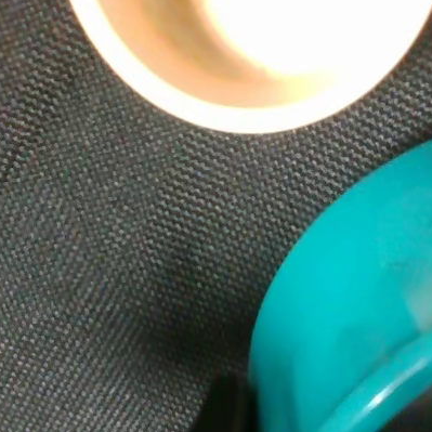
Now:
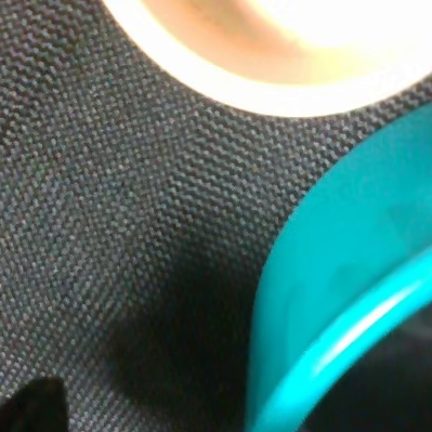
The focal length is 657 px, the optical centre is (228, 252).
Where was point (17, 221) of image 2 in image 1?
[26, 234]
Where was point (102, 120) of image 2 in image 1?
[99, 144]
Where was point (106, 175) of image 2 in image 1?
[104, 192]
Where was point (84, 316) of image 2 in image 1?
[87, 319]
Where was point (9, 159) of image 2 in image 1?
[18, 180]
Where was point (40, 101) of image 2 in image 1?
[45, 128]
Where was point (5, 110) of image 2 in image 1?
[15, 138]
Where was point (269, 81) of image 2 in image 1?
[236, 105]
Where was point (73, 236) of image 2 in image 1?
[75, 246]
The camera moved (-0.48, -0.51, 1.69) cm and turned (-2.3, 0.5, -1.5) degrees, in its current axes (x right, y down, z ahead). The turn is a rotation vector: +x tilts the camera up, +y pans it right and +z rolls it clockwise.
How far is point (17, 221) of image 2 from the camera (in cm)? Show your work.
In image 1: (26, 234)
Lens distortion: small
Corrected for the turn = (26, 234) rotated by (2.3, -0.5, 1.5) degrees = (20, 202)
Parallax in y = 202 - 221 = -19 px
Pixels from centre = 202 - 252 = -50 px
Depth = (focal length * move down - pixels from centre * move ahead) / parallax = (657 * (-0.51) - (-50) * 1.69) / (-19) = (-335.07 - (-84.5)) / (-19) = -250.57 / (-19) = 13.2 cm
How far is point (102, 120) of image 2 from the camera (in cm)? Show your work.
In image 1: (99, 144)
Lens distortion: small
Corrected for the turn = (99, 144) rotated by (2.3, -0.5, 1.5) degrees = (95, 113)
Parallax in x = 95 - 102 = -7 px, too small to triangulate
Estimated depth ≈ 12.5 cm
